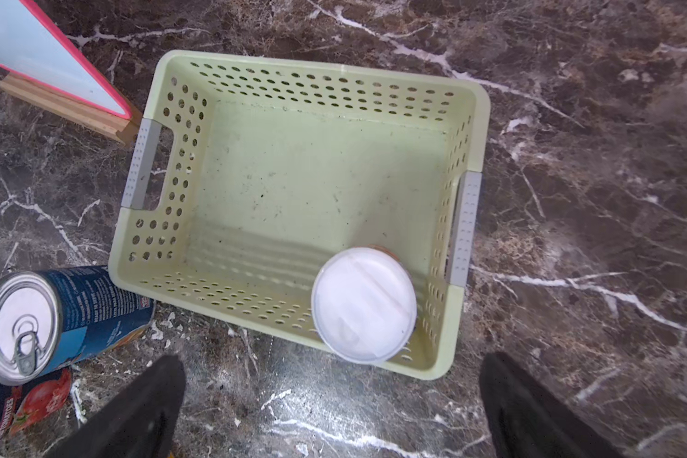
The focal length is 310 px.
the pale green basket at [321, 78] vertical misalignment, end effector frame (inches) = up: 2.1
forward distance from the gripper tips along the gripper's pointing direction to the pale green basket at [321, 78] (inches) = 8.9
